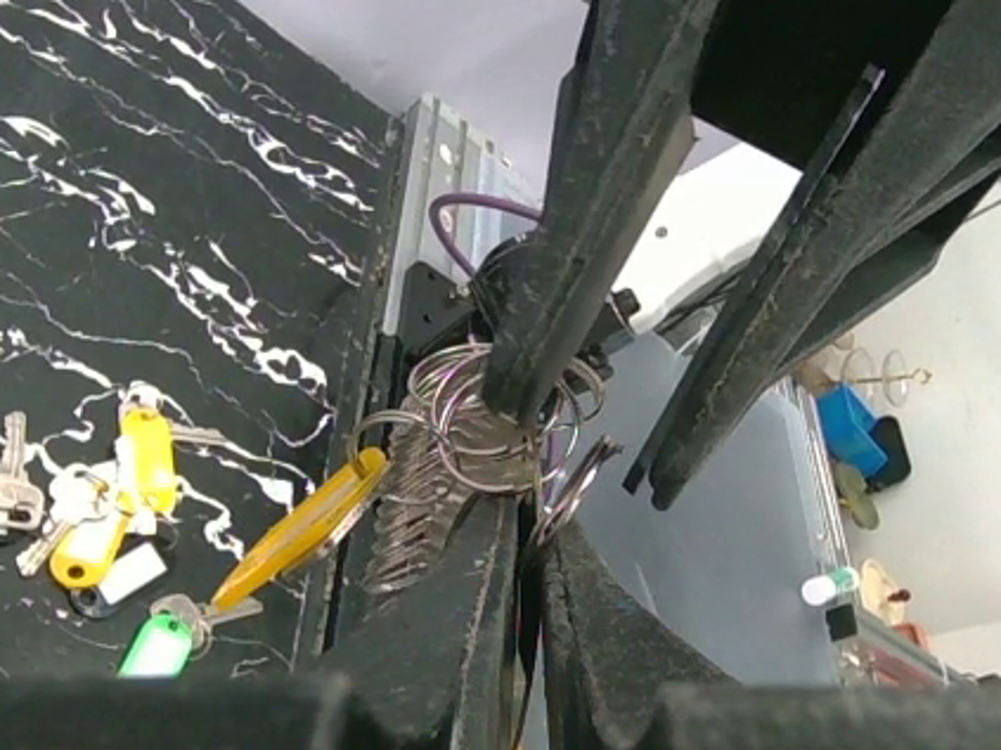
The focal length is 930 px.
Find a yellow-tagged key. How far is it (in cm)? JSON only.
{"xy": [155, 474], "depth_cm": 40.6}
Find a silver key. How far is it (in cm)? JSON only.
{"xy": [197, 616], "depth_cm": 39.3}
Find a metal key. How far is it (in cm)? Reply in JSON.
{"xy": [8, 502], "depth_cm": 35.5}
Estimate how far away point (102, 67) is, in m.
0.503
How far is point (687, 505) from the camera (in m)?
0.752
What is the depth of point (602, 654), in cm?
8.5
